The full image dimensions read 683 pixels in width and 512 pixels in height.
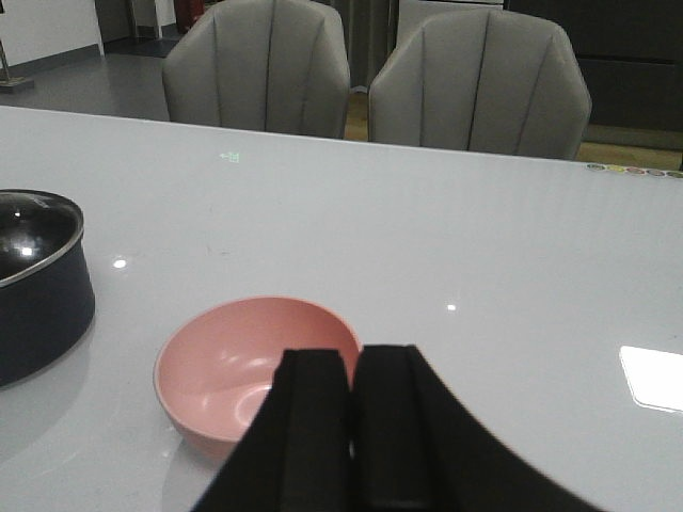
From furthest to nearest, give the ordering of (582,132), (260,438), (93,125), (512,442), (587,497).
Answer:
(582,132) → (93,125) → (512,442) → (587,497) → (260,438)

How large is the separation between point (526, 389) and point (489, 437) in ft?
1.168

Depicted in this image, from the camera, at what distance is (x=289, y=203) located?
68.6 cm

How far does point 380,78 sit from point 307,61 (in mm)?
210

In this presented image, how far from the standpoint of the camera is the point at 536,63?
119.0 cm

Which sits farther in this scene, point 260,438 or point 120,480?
point 120,480

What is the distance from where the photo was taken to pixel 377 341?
17.67 inches

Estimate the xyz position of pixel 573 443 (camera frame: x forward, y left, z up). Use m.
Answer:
(0.364, -0.157, -0.137)

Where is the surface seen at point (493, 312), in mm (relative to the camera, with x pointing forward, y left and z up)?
(490, -138, -63)

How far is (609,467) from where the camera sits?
1.142 ft

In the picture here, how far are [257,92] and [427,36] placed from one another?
45.0 cm

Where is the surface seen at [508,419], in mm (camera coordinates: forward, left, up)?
(380, -117, -126)

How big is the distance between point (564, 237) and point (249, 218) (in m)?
0.378

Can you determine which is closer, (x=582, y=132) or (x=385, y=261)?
(x=385, y=261)

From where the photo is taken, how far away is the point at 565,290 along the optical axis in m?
0.522

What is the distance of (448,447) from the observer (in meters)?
0.078

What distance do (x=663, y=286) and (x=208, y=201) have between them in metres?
0.533

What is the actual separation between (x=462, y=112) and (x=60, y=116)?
86.7 cm

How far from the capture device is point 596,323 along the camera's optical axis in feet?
1.572

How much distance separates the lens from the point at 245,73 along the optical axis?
1.346 metres

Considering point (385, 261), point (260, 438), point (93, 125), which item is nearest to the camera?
point (260, 438)

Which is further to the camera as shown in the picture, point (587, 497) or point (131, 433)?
point (131, 433)

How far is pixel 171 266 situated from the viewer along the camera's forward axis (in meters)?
0.547
